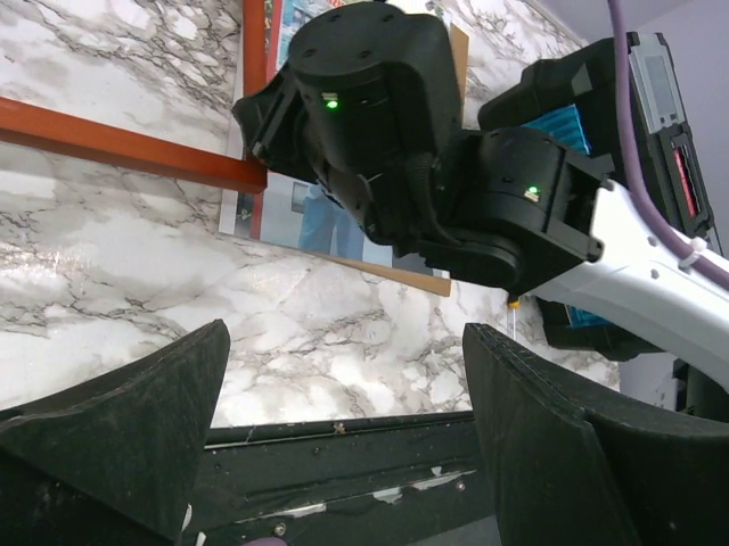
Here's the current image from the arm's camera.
the spot at [669, 24] vs the spot at [161, 440] nearer:
The spot at [161, 440]
camera-to-spot at [158, 51] distance:
39.0 cm
the spot at [316, 188] z-depth:
46.6 cm
the spot at [329, 362] compared to the spot at [89, 298], nearer:
The spot at [89, 298]
